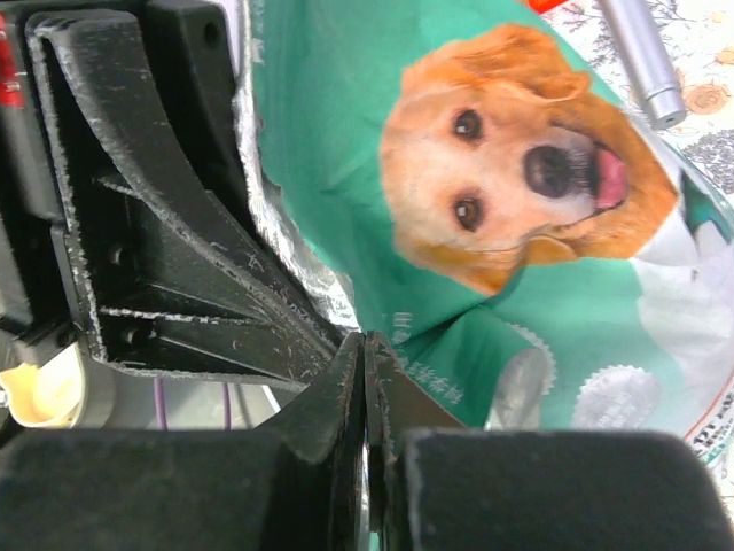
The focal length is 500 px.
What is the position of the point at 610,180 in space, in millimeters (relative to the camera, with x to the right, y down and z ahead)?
(91, -35, 184)

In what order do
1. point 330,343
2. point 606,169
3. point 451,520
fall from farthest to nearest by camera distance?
1. point 606,169
2. point 330,343
3. point 451,520

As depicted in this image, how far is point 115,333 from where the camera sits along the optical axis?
0.497ft

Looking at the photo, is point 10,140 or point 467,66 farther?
point 467,66

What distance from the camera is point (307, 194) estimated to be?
6.84 inches

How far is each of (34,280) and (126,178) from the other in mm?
48

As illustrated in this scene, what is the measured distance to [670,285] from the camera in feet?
0.625

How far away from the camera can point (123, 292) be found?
0.149m

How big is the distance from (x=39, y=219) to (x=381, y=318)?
0.375 feet

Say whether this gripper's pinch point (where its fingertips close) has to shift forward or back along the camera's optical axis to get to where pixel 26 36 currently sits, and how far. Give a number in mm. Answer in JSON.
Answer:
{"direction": "back", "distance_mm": 44}

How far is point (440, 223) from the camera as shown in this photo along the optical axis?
0.616 ft

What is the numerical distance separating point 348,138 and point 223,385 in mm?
481

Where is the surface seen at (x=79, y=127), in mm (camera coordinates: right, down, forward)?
(-70, -36, 120)

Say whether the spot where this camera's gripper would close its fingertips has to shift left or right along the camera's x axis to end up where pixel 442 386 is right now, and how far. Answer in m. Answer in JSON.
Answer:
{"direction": "right", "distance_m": 0.028}

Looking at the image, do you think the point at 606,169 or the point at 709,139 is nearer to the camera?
the point at 606,169

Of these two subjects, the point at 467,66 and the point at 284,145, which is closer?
the point at 284,145

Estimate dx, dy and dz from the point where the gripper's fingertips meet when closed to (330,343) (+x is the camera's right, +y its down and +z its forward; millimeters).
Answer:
(-10, 1, 1)

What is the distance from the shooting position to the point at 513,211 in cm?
18.5

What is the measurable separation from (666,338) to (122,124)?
205 mm

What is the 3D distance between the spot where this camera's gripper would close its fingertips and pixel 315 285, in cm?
2.3

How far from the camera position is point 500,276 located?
193 mm

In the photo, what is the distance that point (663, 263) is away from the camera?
18.8 cm

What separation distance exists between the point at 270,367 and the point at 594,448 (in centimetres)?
13.5

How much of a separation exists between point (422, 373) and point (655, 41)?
39.1 centimetres

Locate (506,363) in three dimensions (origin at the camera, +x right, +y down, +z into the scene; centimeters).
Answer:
(5.0, 3.1, 17.6)

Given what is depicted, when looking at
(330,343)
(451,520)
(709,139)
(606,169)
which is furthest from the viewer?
(709,139)

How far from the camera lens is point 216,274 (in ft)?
0.478
